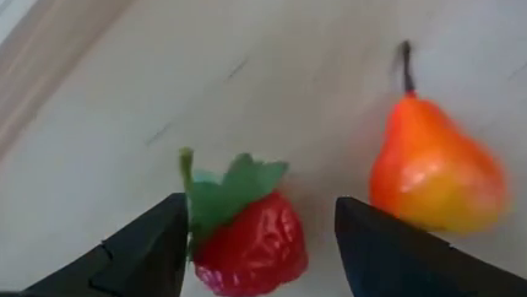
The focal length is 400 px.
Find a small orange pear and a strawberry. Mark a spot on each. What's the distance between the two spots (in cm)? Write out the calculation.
Small orange pear: at (436, 176), depth ≈ 8.8 cm
Strawberry: at (249, 254), depth ≈ 9.9 cm
Offset across the image ≈ 4.6 cm
Depth offset = 9.9 − 8.8 = 1.1 cm
Distance = √(offset across the image² + depth offset²) = √(4.6² + 1.1²) = 4.7 cm
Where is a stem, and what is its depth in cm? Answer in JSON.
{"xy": [409, 85], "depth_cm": 11.0}
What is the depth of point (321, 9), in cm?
10.8
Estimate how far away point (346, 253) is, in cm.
9.8
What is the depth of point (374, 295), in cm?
8.4
